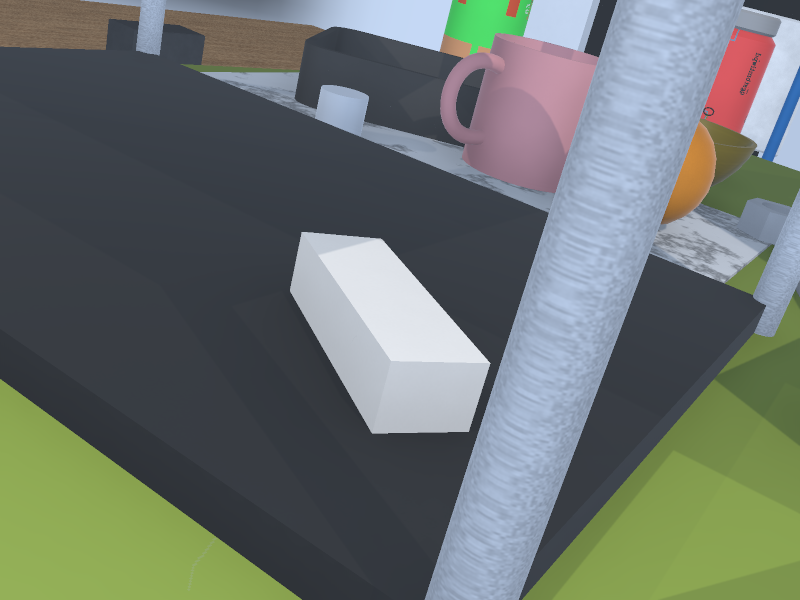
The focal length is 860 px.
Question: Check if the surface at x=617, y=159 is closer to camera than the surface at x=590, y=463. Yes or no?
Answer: Yes.

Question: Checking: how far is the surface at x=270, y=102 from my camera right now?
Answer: ~54.8 centimeters.

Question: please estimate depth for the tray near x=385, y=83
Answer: ~60.8 centimeters.

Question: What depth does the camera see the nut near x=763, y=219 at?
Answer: ~57.0 centimeters.

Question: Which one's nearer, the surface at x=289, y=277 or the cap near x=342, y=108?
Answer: The surface at x=289, y=277.

